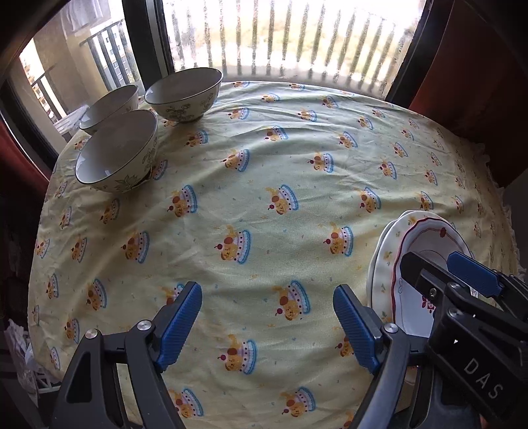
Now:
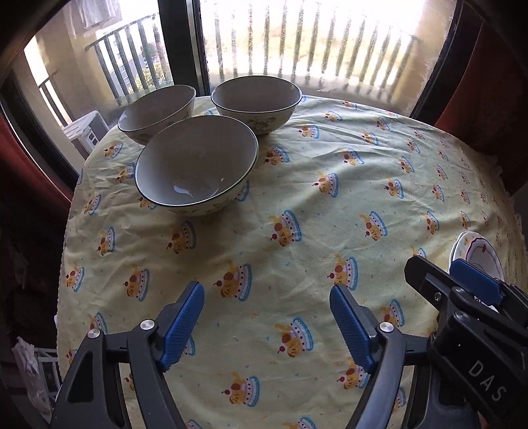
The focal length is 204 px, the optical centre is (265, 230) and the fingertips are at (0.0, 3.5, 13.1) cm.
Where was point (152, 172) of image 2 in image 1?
[89, 160]
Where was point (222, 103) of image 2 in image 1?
[151, 98]
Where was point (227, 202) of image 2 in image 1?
[132, 179]
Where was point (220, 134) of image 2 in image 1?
[138, 126]
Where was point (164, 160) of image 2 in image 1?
[100, 150]
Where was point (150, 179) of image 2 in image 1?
[87, 166]
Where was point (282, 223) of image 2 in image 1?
[180, 196]
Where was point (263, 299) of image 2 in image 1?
[156, 263]
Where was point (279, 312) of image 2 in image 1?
[167, 276]
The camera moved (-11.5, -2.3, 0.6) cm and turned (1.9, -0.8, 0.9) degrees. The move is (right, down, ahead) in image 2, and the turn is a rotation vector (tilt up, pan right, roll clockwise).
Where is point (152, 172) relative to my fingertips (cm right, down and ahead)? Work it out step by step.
Same point in image 1: (89, 160)
Lens distortion: too large to triangulate
Depth ≈ 18.4 cm
Right of the camera ≈ -11.9 cm
Down from the camera ≈ -6.1 cm
Offset = (right, down, depth) − fingertips = (-11.9, -6.1, 18.4) − (0.0, 3.5, 13.1) = (-11.9, -9.6, 5.3) cm
Between the fingers? no
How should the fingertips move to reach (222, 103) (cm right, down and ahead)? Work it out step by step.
Same point in image 1: (151, 98)
Lens distortion: too large to triangulate
Depth ≈ 24.6 cm
Right of the camera ≈ -6.3 cm
Down from the camera ≈ -18.2 cm
Offset = (right, down, depth) − fingertips = (-6.3, -18.2, 24.6) − (0.0, 3.5, 13.1) = (-6.3, -21.7, 11.5) cm
Between the fingers? no
